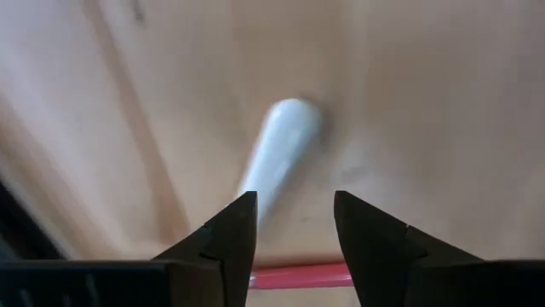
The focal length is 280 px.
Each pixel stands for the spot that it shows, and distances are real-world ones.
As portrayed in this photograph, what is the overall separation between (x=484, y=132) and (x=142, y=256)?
0.631 feet

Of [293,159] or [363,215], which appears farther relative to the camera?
[293,159]

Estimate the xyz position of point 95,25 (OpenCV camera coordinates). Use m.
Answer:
(-0.063, -0.046, 0.096)

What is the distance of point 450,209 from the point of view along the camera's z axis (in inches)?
4.97

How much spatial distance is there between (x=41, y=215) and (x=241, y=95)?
0.148m

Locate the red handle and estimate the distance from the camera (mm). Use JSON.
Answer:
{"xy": [297, 275], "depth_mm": 158}

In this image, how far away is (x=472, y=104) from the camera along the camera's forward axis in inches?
3.84

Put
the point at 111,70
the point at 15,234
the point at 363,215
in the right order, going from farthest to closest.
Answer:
the point at 15,234, the point at 111,70, the point at 363,215

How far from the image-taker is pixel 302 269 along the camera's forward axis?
15.8 centimetres

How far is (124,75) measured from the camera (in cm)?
10.6

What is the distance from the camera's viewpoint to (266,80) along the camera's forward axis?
0.332 ft

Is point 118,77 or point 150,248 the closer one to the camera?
point 118,77

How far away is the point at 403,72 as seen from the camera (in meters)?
0.094

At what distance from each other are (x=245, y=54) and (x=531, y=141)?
0.112m

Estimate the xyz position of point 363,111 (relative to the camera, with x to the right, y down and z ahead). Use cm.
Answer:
(3.4, -1.7, 10.4)

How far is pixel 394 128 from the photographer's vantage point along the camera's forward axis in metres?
0.106

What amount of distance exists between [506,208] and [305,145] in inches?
3.77

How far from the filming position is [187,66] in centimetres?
10.1
